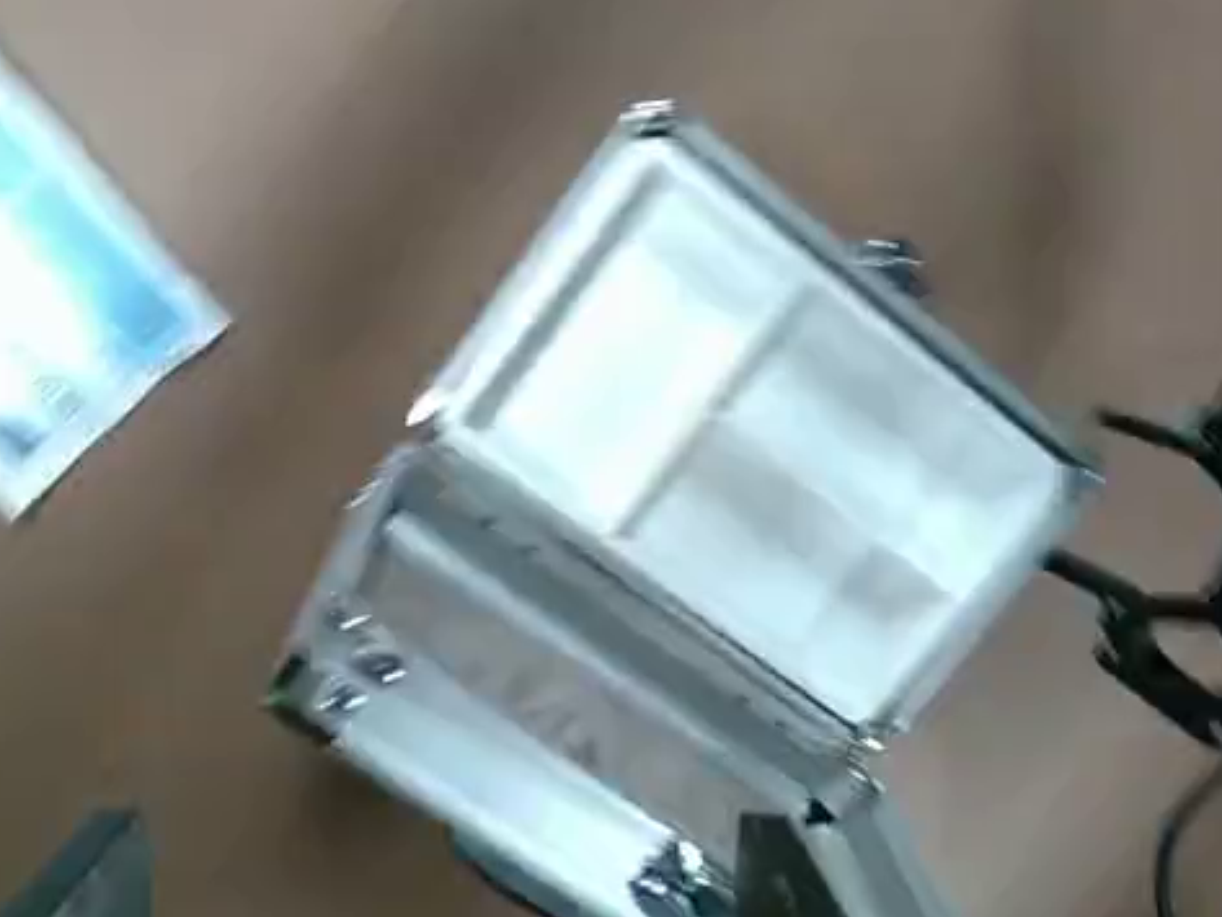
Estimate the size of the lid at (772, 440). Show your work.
True span ≈ 25.3 cm
Edge pixels: (527, 252), (994, 611)
Span in the image = √((994 - 527)² + (611 - 252)²) = 589 px
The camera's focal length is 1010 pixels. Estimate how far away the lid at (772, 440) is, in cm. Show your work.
Depth = focal length · true span / span in the image = 1010 · 25.3 / 589 = 43.4 cm
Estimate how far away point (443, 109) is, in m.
0.486
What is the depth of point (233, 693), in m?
0.532
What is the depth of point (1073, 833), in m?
0.588
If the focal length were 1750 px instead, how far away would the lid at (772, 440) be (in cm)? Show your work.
Depth = focal length · true span / span in the image = 1750 · 25.3 / 589 = 75.2 cm
